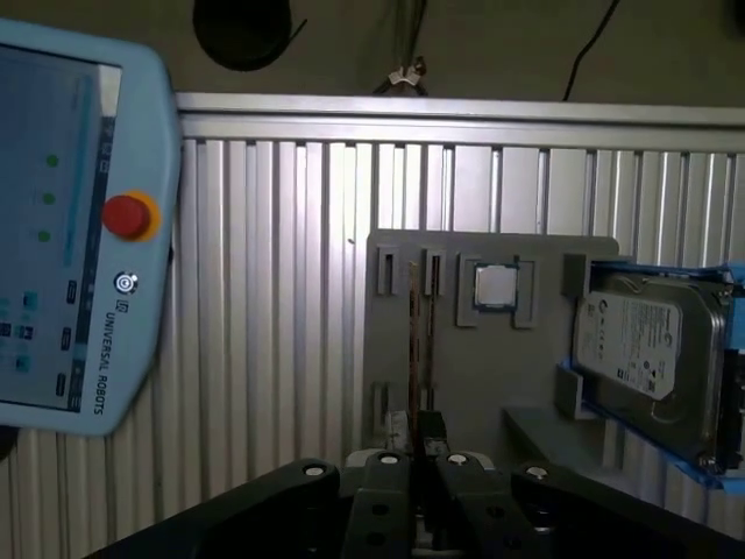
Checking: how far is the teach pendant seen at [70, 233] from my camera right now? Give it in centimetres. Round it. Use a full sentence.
From where the picture was taken, the teach pendant seen at [70, 233] is about 34 centimetres away.
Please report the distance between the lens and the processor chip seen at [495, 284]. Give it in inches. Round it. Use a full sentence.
From the lens, the processor chip seen at [495, 284] is about 14 inches away.
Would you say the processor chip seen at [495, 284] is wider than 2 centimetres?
Yes.
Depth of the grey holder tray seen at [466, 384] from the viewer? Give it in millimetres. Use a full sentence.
In this image, the depth of the grey holder tray seen at [466, 384] is roughly 379 millimetres.
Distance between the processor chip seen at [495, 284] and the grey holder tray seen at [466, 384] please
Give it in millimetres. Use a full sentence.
The segment joining the processor chip seen at [495, 284] and the grey holder tray seen at [466, 384] has a length of 86 millimetres.
